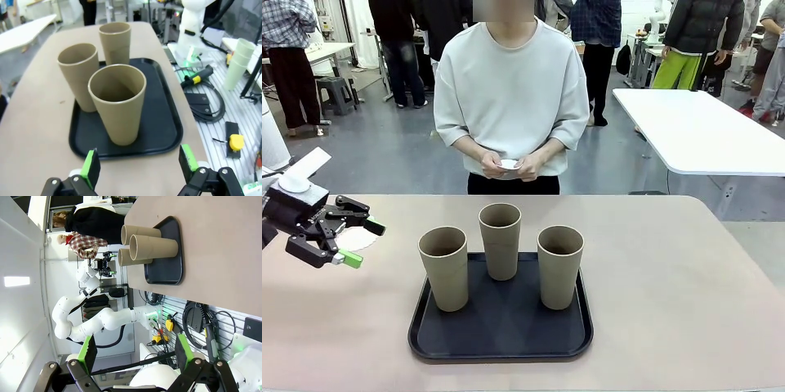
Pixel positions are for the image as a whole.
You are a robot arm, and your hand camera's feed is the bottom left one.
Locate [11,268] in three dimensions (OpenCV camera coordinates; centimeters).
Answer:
(-216.3, -53.5, 201.5)

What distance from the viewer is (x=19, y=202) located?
9.144 feet

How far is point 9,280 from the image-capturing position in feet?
6.387

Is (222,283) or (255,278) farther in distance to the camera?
(222,283)

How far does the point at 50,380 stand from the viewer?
0.081 meters

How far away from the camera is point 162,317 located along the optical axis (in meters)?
0.975

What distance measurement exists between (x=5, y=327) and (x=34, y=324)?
4.115 feet

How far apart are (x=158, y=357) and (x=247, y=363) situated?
17.03 inches

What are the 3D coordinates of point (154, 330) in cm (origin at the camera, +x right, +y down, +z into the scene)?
(15.8, 23.0, 100.7)

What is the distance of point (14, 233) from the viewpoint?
6.463ft

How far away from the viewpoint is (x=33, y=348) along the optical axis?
2559mm

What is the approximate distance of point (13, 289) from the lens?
2098 millimetres

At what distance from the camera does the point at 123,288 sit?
14.427ft

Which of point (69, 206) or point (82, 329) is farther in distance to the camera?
point (69, 206)

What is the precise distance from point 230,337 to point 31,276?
381.3 centimetres

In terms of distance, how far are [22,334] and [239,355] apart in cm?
312.5

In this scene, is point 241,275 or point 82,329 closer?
point 241,275
